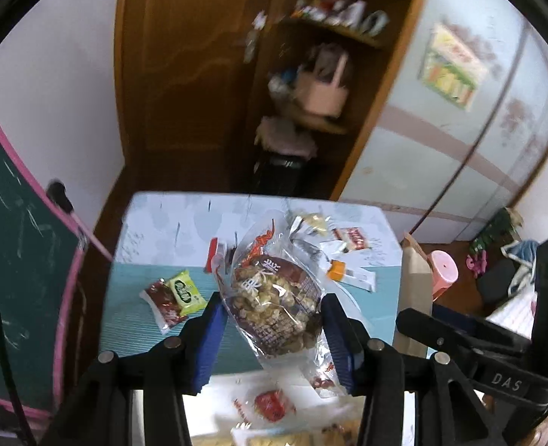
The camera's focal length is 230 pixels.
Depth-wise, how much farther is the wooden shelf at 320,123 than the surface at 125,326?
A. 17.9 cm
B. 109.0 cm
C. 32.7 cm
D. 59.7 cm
D. 59.7 cm

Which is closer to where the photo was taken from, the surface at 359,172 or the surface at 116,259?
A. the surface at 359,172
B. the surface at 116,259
B. the surface at 116,259

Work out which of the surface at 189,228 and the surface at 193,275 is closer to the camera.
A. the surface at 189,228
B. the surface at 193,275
B. the surface at 193,275

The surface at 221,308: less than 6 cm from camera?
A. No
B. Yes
A. No

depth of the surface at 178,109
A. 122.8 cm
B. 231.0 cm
A. 122.8 cm

